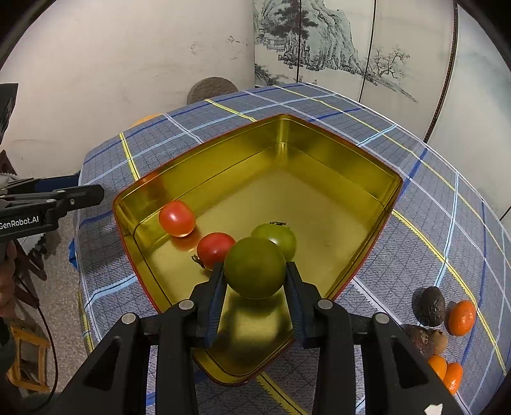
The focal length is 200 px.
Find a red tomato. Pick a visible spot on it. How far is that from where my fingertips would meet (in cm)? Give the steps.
Where the fingertips would meet: at (255, 270), depth ≈ 12.9 cm
Red tomato: at (176, 218), depth ≈ 15.8 cm
Forward = object depth − fingertip depth = 15.8 − 12.9 = 2.9 cm
Right of the fingertips ≈ -6.7 cm
Down from the fingertips ≈ -3.5 cm
Total distance = √(forward² + right² + down²) = √(2.9² + (-6.7)² + (-3.5)²) = 8.1 cm
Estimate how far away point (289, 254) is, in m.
0.138
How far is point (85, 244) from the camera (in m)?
0.162
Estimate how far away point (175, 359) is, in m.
0.046
